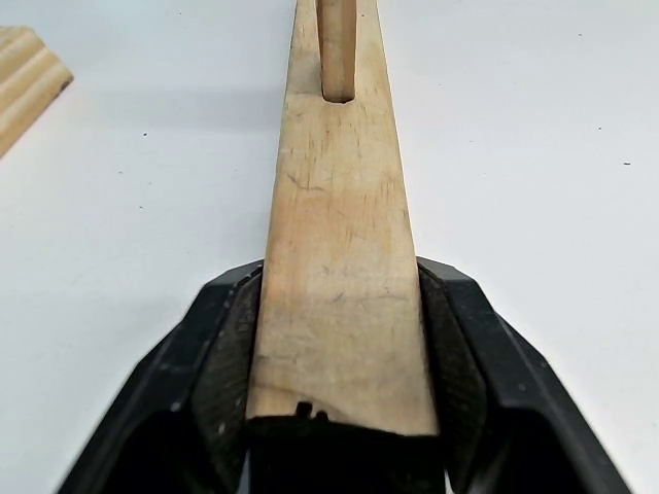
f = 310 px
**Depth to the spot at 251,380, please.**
0.068m

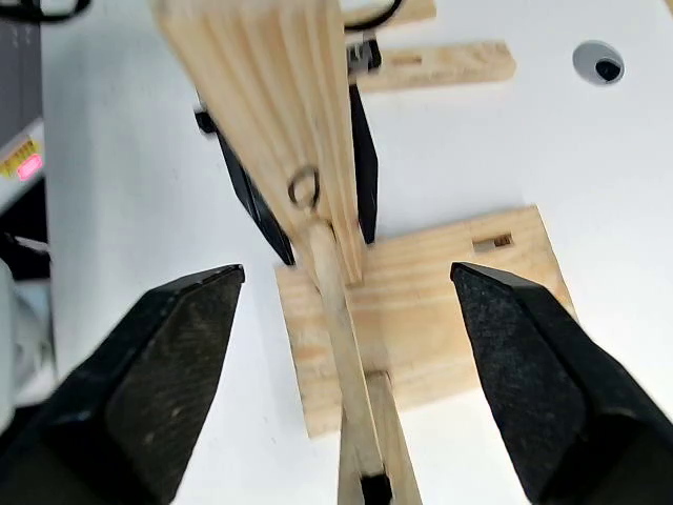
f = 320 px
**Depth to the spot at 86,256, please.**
0.282m

